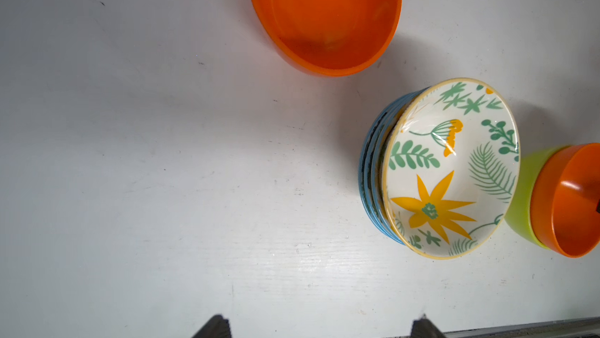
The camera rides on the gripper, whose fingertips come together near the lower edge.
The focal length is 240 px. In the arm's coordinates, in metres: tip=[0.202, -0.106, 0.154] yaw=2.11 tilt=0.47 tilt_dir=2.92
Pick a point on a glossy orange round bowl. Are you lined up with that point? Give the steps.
Glossy orange round bowl: at (330, 26)
Spot straight below the gripper: (274, 228)
Error right in the image ≈ 0.051 m
Error up in the image ≈ 0.169 m
Image right, in the arm's axes = (cos(yaw), sin(yaw)) = (cos(2.11), sin(2.11)) = (-0.513, 0.858)
Image up, in the arm's axes = (-sin(yaw), cos(yaw)) = (-0.858, -0.513)
Move = error right · image right + error up · image up = 0.051 · (-0.513, 0.858) + 0.169 · (-0.858, -0.513) = (-0.171, -0.043) m
New position = tip + move = (0.202, -0.106) + (-0.171, -0.043) = (0.031, -0.149) m
Distance to move = √((-0.171)² + (-0.043)²) = 0.176 m
Lined up (within 0.02 m)? 0.176 ≥ 0.02, so no
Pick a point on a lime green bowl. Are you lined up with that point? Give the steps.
Lime green bowl: at (517, 217)
Spot straight below the gripper: (274, 228)
Error right in the image ≈ 0.262 m
Error up in the image ≈ 0.000 m
Image right, in the arm's axes = (cos(yaw), sin(yaw)) = (cos(2.11), sin(2.11)) = (-0.513, 0.858)
Image up, in the arm's axes = (-sin(yaw), cos(yaw)) = (-0.858, -0.513)
Move = error right · image right + error up · image up = 0.262 · (-0.513, 0.858) + 0.000 · (-0.858, -0.513) = (-0.134, 0.225) m
New position = tip + move = (0.202, -0.106) + (-0.134, 0.225) = (0.068, 0.119) m
Distance to move = √((-0.134)² + 0.225²) = 0.262 m
Lined up (within 0.02 m)? 0.262 ≥ 0.02, so no
